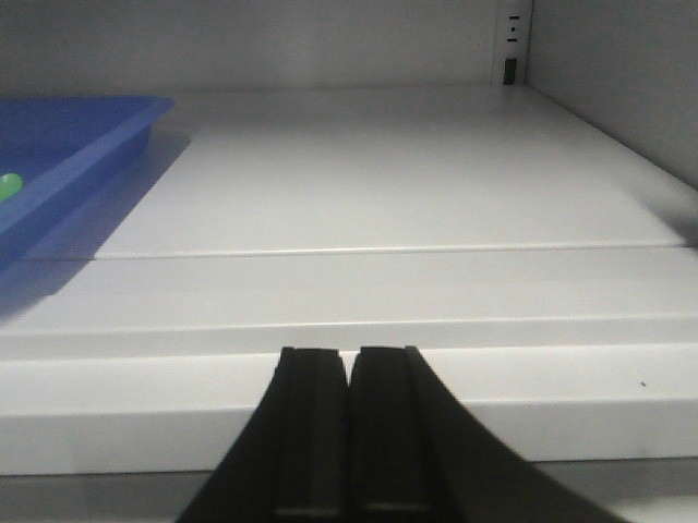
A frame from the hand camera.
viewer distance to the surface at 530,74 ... 51.3 cm
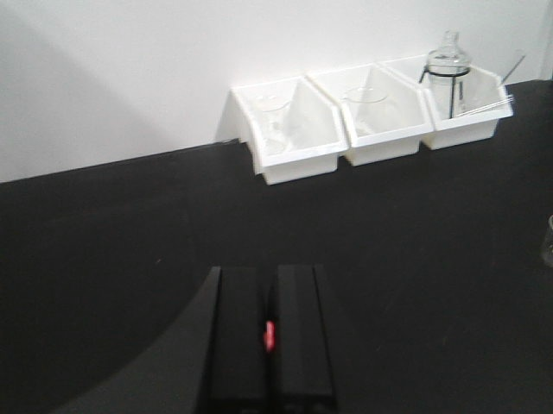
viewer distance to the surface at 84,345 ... 48.9 cm
